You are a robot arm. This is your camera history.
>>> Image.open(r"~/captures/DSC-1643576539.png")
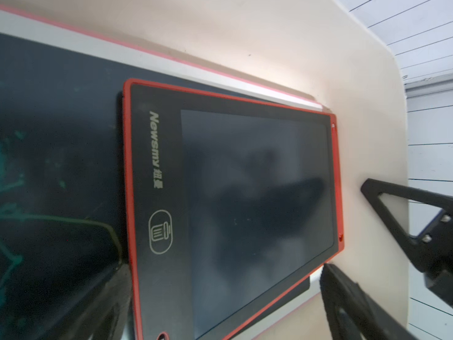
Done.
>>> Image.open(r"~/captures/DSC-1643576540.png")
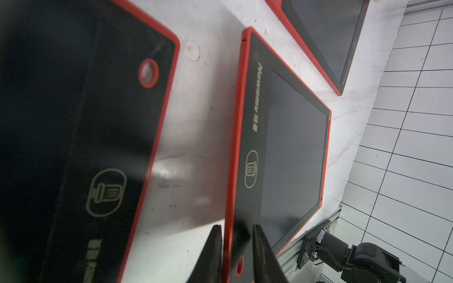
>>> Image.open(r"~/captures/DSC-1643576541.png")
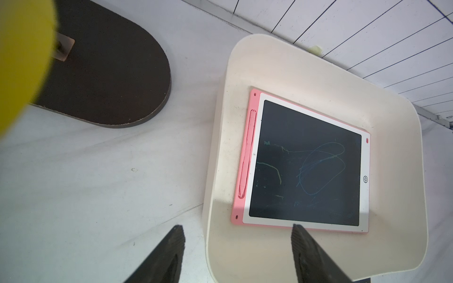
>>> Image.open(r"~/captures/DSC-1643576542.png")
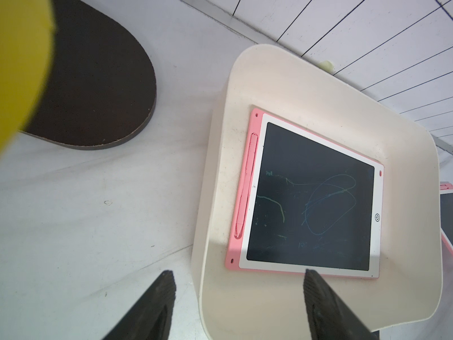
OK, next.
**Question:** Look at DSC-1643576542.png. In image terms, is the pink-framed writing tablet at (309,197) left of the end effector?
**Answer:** no

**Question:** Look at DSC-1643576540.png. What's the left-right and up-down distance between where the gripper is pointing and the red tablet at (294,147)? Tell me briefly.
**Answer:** It needs 60 millimetres right and 13 millimetres up.

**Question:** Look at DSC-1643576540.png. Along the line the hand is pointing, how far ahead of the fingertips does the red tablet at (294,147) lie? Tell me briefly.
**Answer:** Roughly 75 millimetres ahead of the tips.

